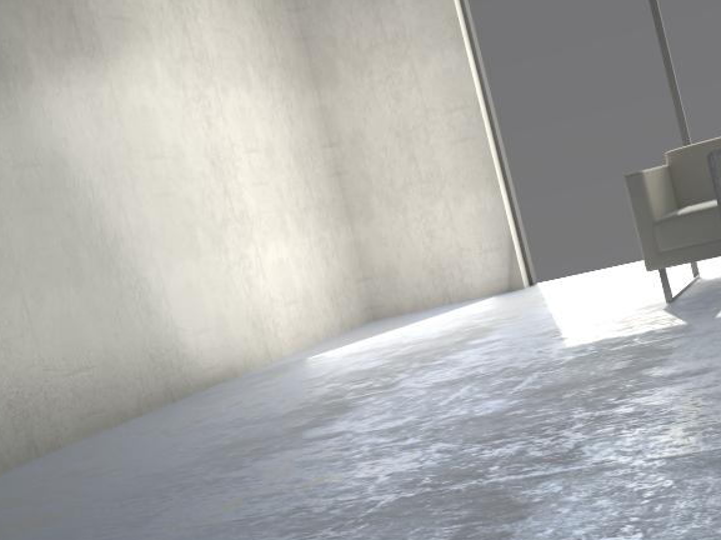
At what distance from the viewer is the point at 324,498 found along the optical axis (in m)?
2.73

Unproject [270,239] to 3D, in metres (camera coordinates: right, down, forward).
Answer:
(-0.57, -0.19, 7.12)

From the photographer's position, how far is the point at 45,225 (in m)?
5.39

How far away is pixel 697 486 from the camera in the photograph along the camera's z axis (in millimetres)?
1997

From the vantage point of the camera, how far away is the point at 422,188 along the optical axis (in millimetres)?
7790

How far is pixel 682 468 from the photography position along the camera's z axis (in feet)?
7.04

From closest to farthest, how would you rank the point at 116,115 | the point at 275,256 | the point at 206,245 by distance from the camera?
the point at 116,115, the point at 206,245, the point at 275,256

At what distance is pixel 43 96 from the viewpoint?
5.56 meters

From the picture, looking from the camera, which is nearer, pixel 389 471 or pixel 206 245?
pixel 389 471

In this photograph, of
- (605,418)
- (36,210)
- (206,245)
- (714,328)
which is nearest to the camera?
(605,418)

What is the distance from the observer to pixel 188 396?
19.9 ft

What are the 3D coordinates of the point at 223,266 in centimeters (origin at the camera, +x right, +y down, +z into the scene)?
(-80, -2, 660)

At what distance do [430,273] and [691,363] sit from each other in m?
4.66

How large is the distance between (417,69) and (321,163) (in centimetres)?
95

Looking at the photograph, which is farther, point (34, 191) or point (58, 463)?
point (34, 191)

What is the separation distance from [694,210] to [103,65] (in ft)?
10.5

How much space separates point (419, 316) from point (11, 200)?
9.95 ft

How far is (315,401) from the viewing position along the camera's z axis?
4.53m

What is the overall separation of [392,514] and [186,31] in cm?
492

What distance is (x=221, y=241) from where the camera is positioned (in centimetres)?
664

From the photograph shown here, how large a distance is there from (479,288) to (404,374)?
123 inches

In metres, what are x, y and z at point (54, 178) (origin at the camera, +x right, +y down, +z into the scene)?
(-1.47, -0.45, 5.52)

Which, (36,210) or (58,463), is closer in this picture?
(58,463)
